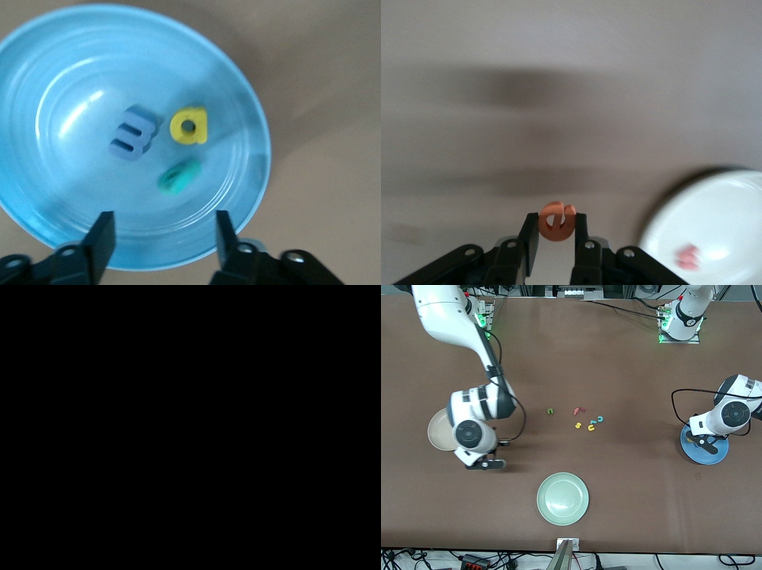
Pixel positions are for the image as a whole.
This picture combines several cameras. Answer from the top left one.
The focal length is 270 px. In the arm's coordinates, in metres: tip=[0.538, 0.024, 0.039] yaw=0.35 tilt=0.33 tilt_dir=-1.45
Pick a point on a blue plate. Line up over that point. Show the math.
Blue plate: pixel (14, 161)
Going straight down, the gripper lands at: (172, 186)
Error right in the picture ≈ -0.114 m
Error up in the picture ≈ 0.021 m
Picture right, in the arm's axes = (cos(yaw), sin(yaw)) = (cos(0.35), sin(0.35)) = (0.939, 0.343)
Picture up, in the arm's axes = (-sin(yaw), cos(yaw)) = (-0.343, 0.939)
Move = error right × picture right + error up × picture up = -0.114 × (0.939, 0.343) + 0.021 × (-0.343, 0.939) = (-0.114, -0.019) m
New position = tip + move = (0.538, 0.024) + (-0.114, -0.019) = (0.424, 0.005) m
Distance to move = √((-0.114)² + (-0.019)²) = 0.116 m
Lined up to begin with (within 0.02 m)? 0.116 ≥ 0.02, so no
